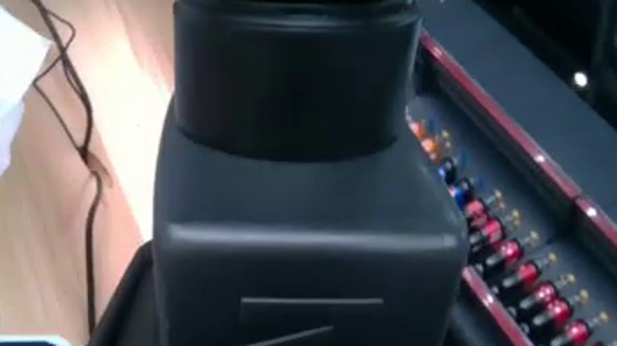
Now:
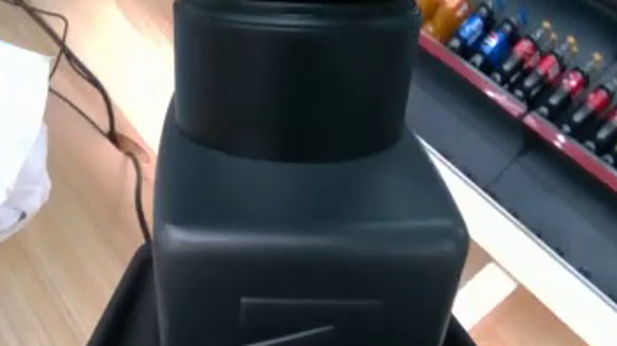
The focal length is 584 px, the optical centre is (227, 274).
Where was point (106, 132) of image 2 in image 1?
[79, 146]
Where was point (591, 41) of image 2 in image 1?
[532, 222]
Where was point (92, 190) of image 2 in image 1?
[48, 190]
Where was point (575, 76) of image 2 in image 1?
[512, 248]
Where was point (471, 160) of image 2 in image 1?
hidden
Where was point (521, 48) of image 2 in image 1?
[472, 209]
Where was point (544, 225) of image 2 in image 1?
out of view
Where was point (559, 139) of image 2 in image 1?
[487, 299]
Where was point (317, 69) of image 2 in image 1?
on the gripper
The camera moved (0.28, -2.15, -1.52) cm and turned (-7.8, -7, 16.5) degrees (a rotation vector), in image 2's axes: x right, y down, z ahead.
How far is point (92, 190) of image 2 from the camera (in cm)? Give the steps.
Same point in image 1: (48, 190)
Lens distortion: small
With the camera's turn undone = (48, 190) rotated by (7.8, 7, -16.5) degrees = (92, 156)
Parallax in y = 156 − 190 = -34 px
Pixels from centre = 156 − 274 = -118 px
Depth = (focal length × move down − pixels from centre × move ahead) ÷ parallax = (584 × (-2.15) − (-118) × (-1.52)) ÷ (-34) = (-1255.6 − 179.36) ÷ (-34) = -1434.96 ÷ (-34) = 42.2 cm
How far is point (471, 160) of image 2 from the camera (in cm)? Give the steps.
Same point in image 1: hidden, so can't triangulate
Estimated depth ≈ 179.9 cm
